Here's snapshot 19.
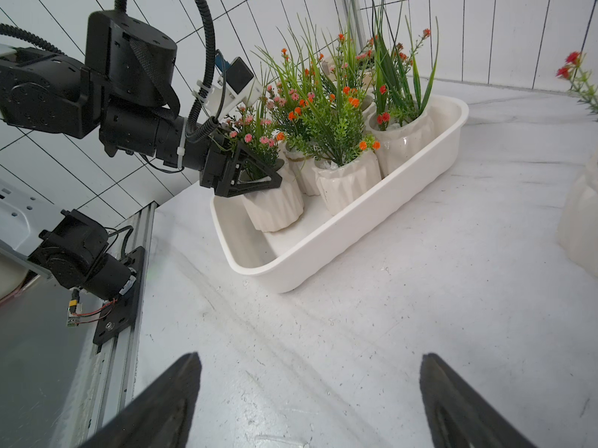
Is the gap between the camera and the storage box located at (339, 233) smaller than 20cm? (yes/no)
No.
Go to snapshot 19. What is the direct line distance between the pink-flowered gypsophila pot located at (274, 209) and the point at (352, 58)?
About 24.7cm.
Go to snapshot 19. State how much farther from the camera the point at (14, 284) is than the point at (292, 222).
About 25.9cm.
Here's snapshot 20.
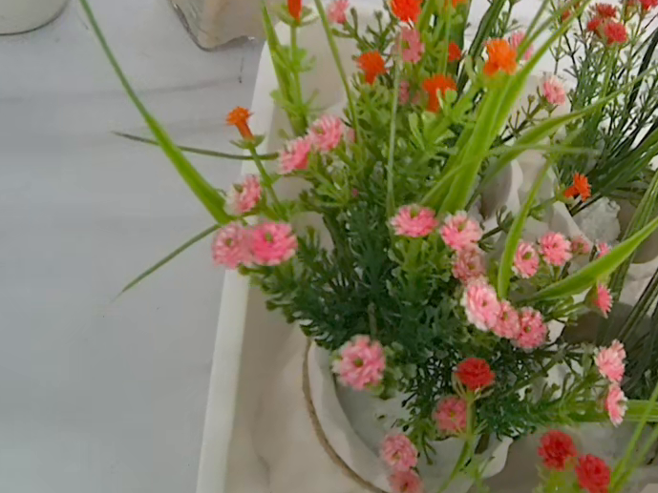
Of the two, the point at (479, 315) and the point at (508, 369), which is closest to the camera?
The point at (479, 315).
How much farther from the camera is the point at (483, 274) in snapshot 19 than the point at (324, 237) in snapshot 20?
6.8cm.
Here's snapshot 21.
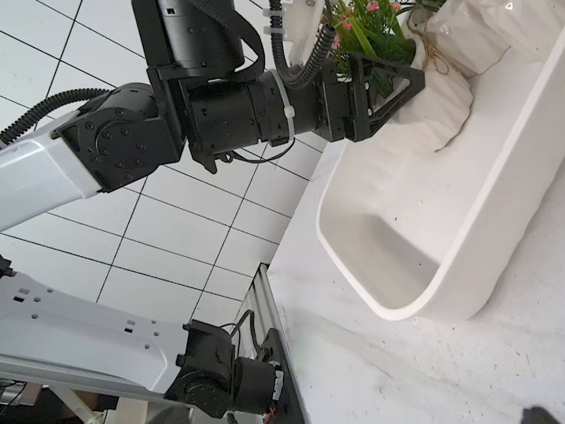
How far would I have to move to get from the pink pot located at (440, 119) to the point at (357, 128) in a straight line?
About 10.1cm.
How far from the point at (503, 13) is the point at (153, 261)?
About 69.4cm.
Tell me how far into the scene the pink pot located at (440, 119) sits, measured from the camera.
About 35.6cm.
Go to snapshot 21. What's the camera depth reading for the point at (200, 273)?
About 80.5cm.
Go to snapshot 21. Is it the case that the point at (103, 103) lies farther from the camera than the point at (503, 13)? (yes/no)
Yes.
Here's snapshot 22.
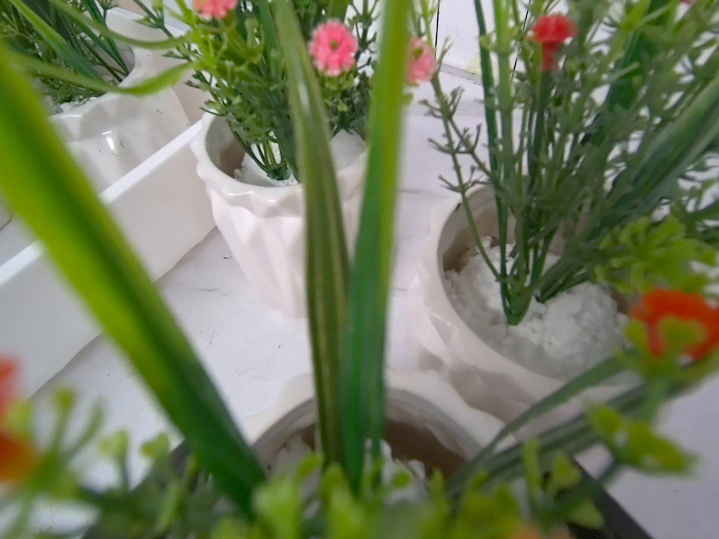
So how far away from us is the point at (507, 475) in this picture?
About 6.8cm.
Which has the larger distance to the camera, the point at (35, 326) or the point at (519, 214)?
The point at (35, 326).
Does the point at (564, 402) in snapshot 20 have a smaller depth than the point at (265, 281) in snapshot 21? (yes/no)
Yes.
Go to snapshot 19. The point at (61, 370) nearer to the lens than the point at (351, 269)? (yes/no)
No.
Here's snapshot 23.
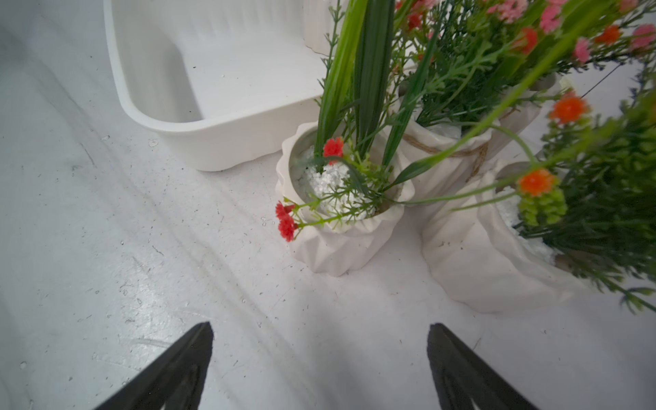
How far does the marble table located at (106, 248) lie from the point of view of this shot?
About 18.6cm.
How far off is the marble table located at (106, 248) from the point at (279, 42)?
About 31.3cm.
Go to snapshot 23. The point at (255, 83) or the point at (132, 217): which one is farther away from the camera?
The point at (255, 83).
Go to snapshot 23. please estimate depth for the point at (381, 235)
About 14.0cm.
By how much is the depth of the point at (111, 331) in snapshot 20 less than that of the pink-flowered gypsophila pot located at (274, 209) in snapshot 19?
9.1cm.
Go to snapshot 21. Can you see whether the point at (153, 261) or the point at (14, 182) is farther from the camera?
The point at (153, 261).
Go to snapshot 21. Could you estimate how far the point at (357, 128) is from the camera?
About 31.9cm.
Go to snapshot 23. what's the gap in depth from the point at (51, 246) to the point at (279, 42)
About 14.7cm.
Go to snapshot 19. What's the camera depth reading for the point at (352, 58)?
About 38.1cm.
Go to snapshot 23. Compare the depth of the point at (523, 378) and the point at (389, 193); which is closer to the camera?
The point at (389, 193).
